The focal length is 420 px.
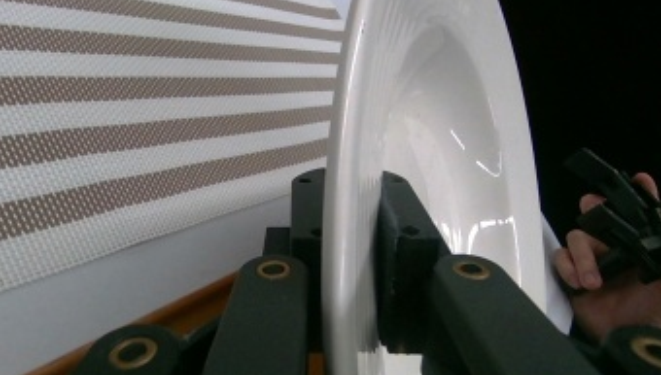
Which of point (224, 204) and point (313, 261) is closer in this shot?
point (313, 261)

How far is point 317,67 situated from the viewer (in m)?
0.304

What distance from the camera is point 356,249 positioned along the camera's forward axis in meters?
0.076

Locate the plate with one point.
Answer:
(434, 162)

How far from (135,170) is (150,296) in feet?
0.164

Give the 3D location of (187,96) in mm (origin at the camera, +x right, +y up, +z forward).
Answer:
(-68, 43, 198)

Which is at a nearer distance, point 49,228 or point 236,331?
point 236,331

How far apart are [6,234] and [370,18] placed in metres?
0.119

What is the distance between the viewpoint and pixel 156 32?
202mm

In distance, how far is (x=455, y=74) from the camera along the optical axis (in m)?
0.181

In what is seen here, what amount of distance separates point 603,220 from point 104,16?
0.388m

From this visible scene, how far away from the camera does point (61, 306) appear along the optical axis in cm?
12.1

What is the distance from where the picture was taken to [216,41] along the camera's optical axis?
233mm

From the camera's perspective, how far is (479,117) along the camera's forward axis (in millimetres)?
195

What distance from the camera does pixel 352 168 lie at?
3.00 inches

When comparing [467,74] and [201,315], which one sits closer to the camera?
[201,315]

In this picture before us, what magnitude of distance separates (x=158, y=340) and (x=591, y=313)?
0.495 m

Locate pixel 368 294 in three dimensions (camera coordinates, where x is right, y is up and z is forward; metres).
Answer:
(0.007, -0.021, 0.082)
